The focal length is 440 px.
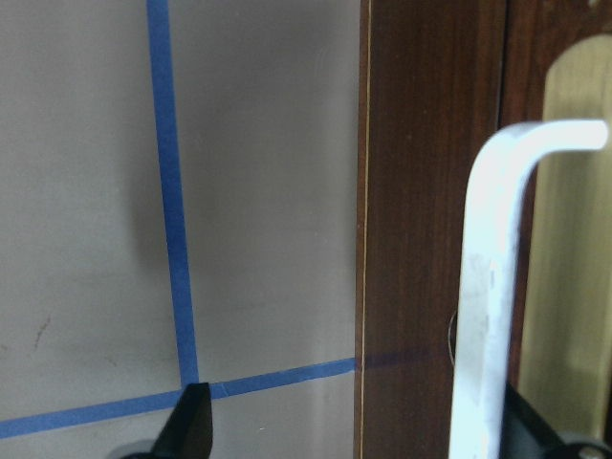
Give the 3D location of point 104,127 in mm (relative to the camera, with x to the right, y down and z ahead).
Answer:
(-100, -51, 217)

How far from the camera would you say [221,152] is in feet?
0.78

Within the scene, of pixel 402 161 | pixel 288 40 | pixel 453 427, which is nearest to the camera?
pixel 453 427

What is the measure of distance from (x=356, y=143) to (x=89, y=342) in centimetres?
18.3

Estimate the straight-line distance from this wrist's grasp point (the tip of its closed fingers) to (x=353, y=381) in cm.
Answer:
13.7

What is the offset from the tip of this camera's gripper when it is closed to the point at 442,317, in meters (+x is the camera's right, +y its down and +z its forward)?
(0.047, -0.019, 0.038)

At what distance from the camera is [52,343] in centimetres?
22.9

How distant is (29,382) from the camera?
0.749ft

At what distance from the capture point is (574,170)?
11.7 centimetres

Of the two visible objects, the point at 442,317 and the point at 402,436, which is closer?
the point at 442,317

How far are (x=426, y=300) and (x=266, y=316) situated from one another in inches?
3.86

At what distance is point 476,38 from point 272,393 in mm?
220

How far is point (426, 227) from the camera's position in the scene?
0.20m

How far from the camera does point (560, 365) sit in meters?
0.13

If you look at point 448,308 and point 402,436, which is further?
point 402,436

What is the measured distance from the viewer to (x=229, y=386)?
26.3 centimetres

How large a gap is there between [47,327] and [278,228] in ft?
0.43

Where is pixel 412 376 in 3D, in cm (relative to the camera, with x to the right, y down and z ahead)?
(5.3, 7.4, 22.6)

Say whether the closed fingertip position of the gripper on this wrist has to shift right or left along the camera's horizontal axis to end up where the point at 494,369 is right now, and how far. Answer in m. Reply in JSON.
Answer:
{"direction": "right", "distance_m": 0.036}

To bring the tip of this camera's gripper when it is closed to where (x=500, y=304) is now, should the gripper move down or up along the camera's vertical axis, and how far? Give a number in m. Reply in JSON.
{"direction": "up", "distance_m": 0.039}

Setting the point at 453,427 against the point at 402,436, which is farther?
the point at 402,436

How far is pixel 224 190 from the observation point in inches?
9.48

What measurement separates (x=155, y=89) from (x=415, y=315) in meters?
0.17

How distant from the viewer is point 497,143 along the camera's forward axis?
10.9 centimetres

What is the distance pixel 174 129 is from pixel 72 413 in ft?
0.53

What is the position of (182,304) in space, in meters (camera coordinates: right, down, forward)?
(-0.070, 0.041, 0.245)

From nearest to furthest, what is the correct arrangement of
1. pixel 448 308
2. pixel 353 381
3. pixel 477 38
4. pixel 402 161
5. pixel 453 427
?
pixel 453 427, pixel 477 38, pixel 448 308, pixel 402 161, pixel 353 381
